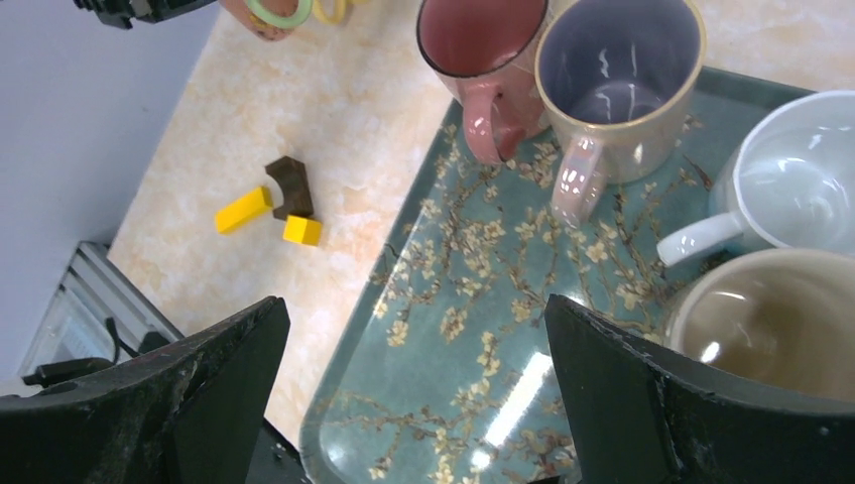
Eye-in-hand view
Operator: Imagine walking toward the camera from a point far beyond both objects along its line of sight. Which would you reach first, the yellow block located at (253, 204) or the cream mug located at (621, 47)?
1) the cream mug
2) the yellow block
Robot: 2
Operator: Would the cream mug be left of centre in a horizontally flipped copy of this image?
1) yes
2) no
Robot: 1
Operator: Ranking the objects by how close they appear to the image's bottom edge, closest first, does the cream mug rank above the yellow block located at (253, 204)?
1) yes
2) no
Robot: 2
Operator: A curtain is raised over the photo from its bottom edge. Which of the cream mug or the yellow block located at (253, 204) gets covered first?
1) the cream mug
2) the yellow block
Robot: 2
Operator: Is the sign of range_to(the yellow block located at (253, 204)) minus range_to(the cream mug) positive or negative?
1) positive
2) negative
Robot: 1
Operator: Setting something down next to the cream mug but not between the cream mug and the yellow block located at (253, 204), which side of the cream mug should it go, right or left?
1) left
2) right
Robot: 2
